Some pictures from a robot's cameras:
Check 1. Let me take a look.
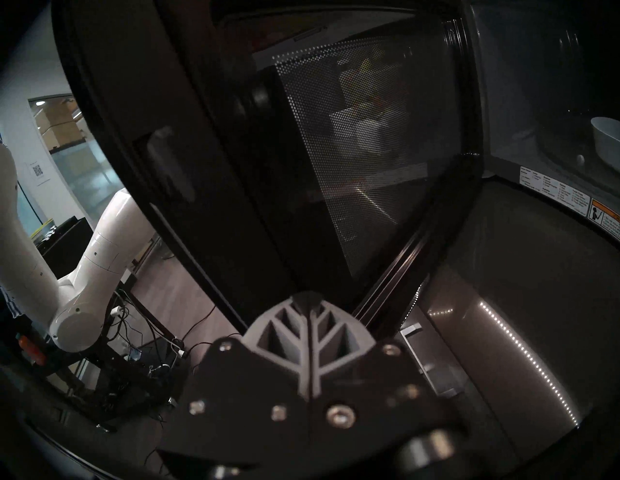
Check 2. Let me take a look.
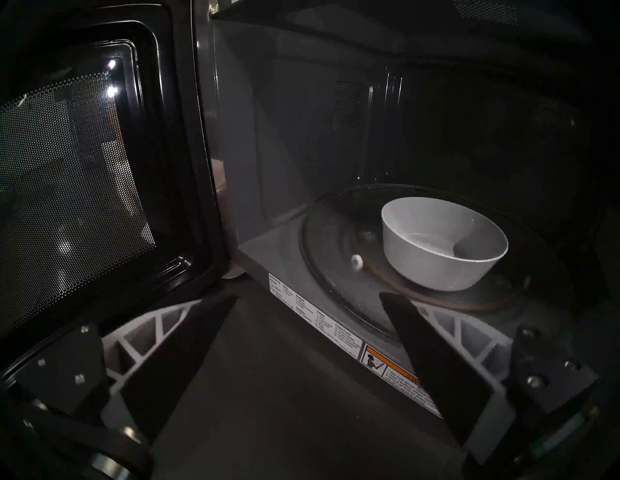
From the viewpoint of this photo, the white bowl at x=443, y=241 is 26.1 centimetres away.
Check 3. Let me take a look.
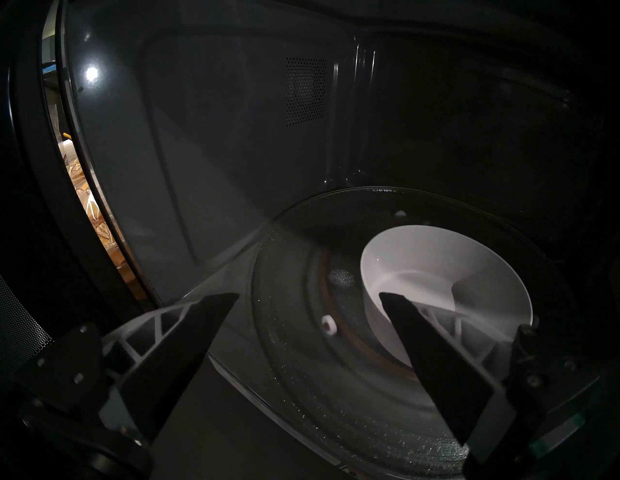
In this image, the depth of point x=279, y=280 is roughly 20.8 centimetres.
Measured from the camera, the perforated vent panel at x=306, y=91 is 24.1 centimetres away.
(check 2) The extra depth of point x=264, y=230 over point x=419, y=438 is 15.1 centimetres.
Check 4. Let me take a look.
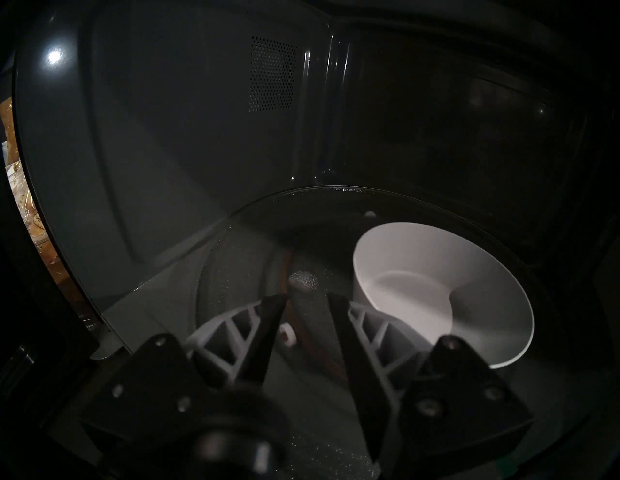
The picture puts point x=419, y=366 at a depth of 6.5 centimetres.
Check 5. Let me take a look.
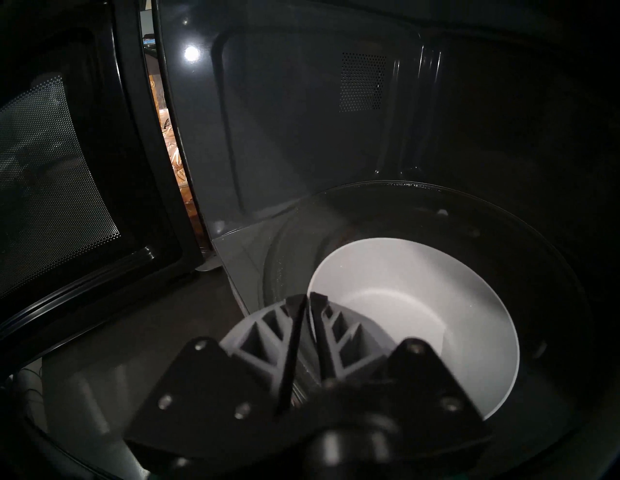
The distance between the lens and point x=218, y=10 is 14.9 centimetres.
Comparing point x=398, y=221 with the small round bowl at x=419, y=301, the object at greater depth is point x=398, y=221.
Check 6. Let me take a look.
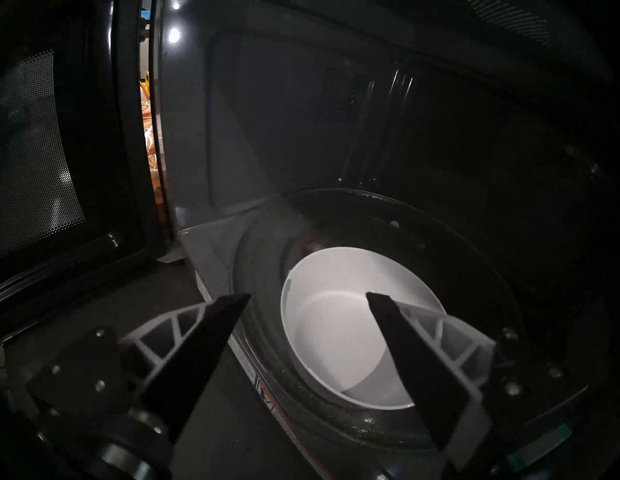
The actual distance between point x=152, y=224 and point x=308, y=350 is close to 19.6 centimetres.
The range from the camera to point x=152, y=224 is 23.0 centimetres.
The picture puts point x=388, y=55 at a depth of 28.6 centimetres.
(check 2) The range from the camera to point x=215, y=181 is 23.9 centimetres.
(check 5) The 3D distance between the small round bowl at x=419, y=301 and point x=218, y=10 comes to 27.5 centimetres.
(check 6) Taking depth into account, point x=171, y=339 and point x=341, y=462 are 13.7 centimetres apart.
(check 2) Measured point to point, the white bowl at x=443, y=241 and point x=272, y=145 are 22.3 centimetres apart.
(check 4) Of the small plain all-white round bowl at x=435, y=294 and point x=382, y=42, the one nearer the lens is the small plain all-white round bowl at x=435, y=294.
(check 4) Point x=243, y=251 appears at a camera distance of 20.8 centimetres.
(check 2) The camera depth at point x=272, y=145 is 26.0 centimetres.
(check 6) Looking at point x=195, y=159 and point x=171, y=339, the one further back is point x=195, y=159.
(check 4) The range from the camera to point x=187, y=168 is 17.8 centimetres.
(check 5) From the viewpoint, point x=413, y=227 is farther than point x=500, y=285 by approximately 7.3 centimetres.
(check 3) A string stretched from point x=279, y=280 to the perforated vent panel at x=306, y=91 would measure 19.8 centimetres.
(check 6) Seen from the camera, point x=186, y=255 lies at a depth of 24.4 centimetres.
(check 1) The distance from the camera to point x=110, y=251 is 34.5 centimetres.
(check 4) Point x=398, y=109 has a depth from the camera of 29.0 centimetres.
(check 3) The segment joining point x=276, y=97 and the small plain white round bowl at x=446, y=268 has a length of 21.7 centimetres.
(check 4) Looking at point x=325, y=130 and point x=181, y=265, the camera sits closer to point x=181, y=265.
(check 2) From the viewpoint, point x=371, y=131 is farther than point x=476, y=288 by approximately 19.1 centimetres.
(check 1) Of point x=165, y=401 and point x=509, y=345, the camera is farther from point x=165, y=401.
